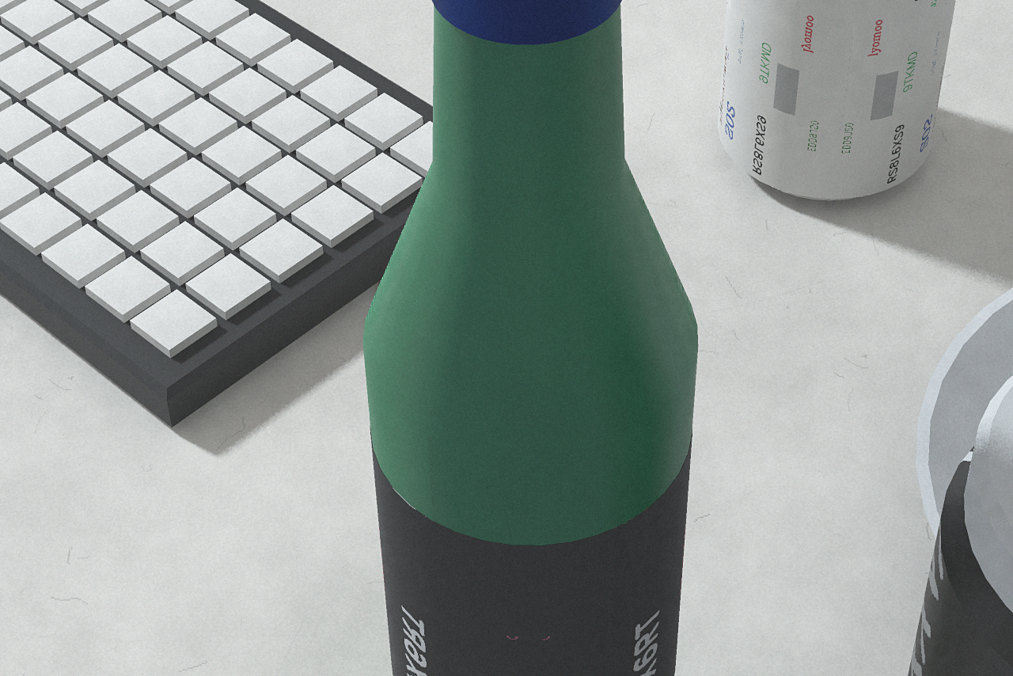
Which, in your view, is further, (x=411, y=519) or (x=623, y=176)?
(x=411, y=519)

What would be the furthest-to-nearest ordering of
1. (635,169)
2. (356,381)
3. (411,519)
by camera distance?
(635,169)
(356,381)
(411,519)

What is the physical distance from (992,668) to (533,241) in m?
0.10

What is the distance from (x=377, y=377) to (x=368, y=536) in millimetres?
161

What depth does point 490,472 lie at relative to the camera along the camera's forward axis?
1.177 ft

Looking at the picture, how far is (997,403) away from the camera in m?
0.35

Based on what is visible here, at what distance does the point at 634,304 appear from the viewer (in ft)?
1.15

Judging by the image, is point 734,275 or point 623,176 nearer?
point 623,176

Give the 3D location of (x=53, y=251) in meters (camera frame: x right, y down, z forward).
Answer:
(-0.123, -0.024, 0.570)

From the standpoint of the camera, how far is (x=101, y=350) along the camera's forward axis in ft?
1.81

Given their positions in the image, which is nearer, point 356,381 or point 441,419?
point 441,419

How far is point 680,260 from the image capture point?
58.9 cm

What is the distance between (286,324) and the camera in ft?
1.83

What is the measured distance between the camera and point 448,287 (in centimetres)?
34.6

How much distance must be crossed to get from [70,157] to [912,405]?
245 millimetres

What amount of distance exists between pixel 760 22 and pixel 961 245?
87 millimetres

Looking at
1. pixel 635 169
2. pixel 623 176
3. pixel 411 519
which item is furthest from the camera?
pixel 635 169

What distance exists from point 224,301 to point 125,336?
2.7 centimetres

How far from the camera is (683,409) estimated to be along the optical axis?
37.0 centimetres

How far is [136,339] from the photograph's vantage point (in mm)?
550

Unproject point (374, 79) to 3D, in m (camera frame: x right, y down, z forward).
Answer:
(-0.039, -0.077, 0.625)

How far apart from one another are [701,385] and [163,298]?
14.4 centimetres

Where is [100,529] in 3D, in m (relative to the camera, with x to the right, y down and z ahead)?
(-0.101, 0.048, 0.524)
